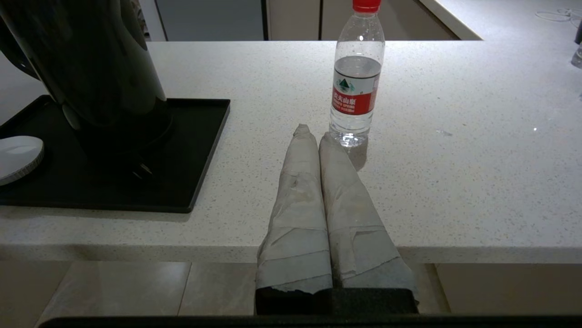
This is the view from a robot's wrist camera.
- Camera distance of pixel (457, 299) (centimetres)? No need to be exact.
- about 99 cm
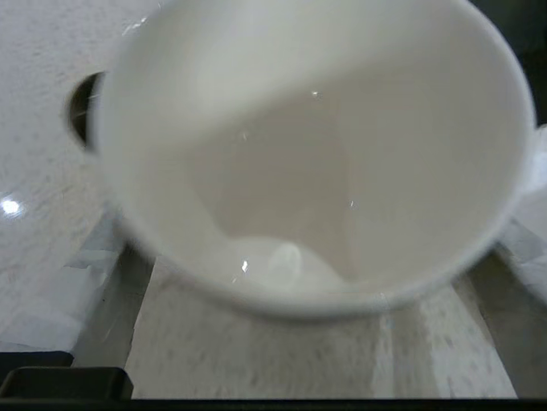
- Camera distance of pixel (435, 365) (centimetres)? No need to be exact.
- about 15 cm
